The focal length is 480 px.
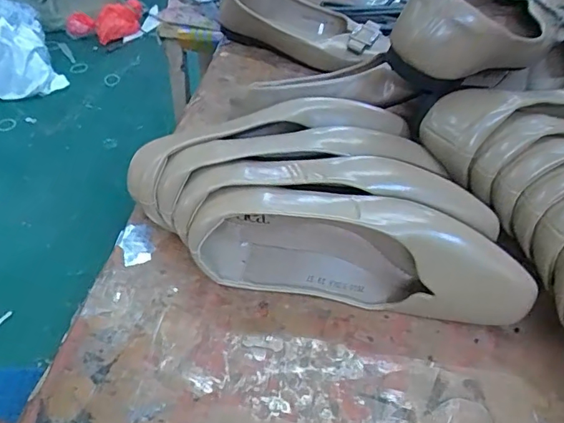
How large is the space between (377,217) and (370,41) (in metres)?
0.315

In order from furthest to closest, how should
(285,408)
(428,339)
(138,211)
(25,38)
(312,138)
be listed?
(25,38) > (138,211) > (312,138) > (428,339) > (285,408)

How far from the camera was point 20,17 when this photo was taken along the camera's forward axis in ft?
6.047

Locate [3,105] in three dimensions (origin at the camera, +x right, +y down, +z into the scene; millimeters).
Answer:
(-993, -377, 1727)

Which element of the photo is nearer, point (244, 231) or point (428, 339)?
point (428, 339)

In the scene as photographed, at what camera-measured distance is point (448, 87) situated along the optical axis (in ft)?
1.195

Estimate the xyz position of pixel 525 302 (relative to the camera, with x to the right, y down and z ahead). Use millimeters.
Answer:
(153, 57, 303)

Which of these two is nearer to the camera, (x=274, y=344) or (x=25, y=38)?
(x=274, y=344)

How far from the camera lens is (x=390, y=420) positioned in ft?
0.981

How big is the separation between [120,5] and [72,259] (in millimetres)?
1267

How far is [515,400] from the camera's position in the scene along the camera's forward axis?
30.8 centimetres

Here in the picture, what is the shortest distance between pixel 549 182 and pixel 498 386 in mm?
137

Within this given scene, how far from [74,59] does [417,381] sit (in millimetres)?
2093

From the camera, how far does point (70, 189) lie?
145.4cm

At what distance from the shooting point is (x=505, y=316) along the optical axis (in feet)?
1.030

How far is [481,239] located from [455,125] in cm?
9.5

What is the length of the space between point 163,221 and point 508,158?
10.13 inches

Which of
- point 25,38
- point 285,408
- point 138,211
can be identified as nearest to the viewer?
point 285,408

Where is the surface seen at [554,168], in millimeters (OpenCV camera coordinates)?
(180, -28, 319)

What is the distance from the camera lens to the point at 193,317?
1.142 ft

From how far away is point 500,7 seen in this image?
0.439m

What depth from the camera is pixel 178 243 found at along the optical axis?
391 millimetres

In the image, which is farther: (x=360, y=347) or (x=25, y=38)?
(x=25, y=38)
